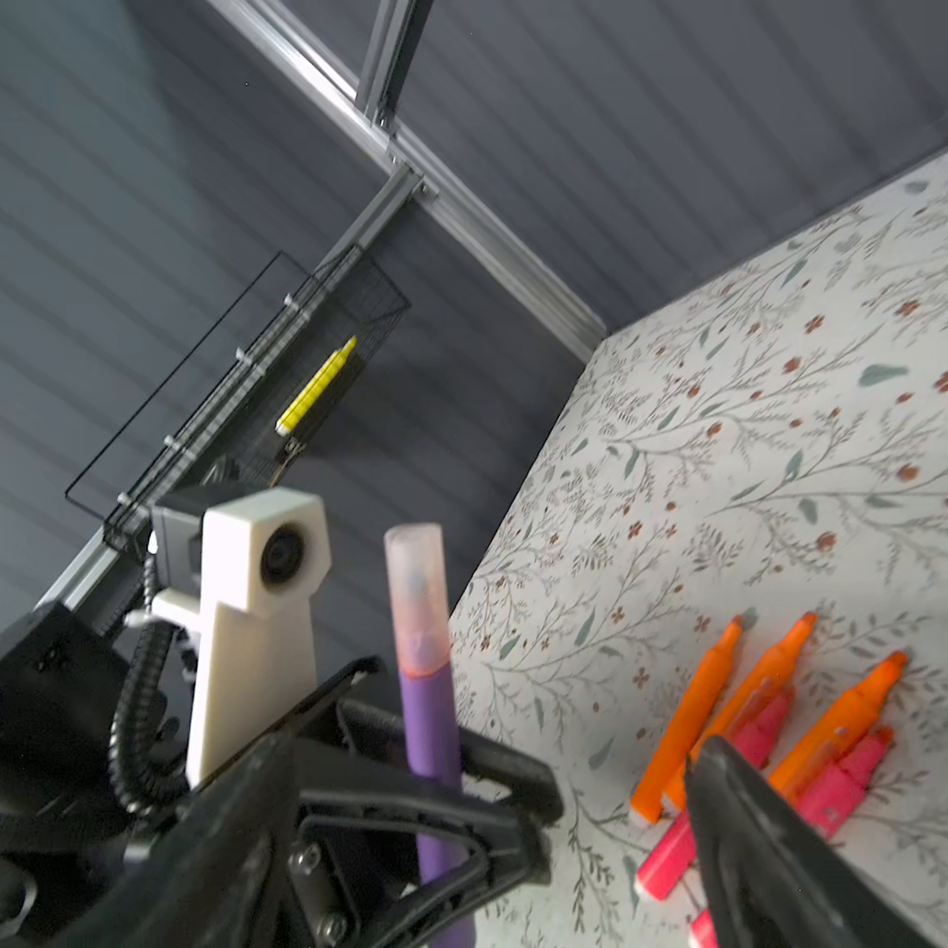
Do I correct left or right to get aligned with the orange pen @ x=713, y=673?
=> Looks like right.
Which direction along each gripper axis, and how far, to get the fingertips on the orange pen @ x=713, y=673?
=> It's 121 mm to the right, 145 mm down and 159 mm forward in the gripper's frame.
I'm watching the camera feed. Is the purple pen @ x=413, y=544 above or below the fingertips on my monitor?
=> In the photo, the purple pen @ x=413, y=544 is above the fingertips.
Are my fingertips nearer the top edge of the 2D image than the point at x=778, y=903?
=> Yes.
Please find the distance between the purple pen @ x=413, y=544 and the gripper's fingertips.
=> I estimate 56 mm.
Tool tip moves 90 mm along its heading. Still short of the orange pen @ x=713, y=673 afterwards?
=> Yes
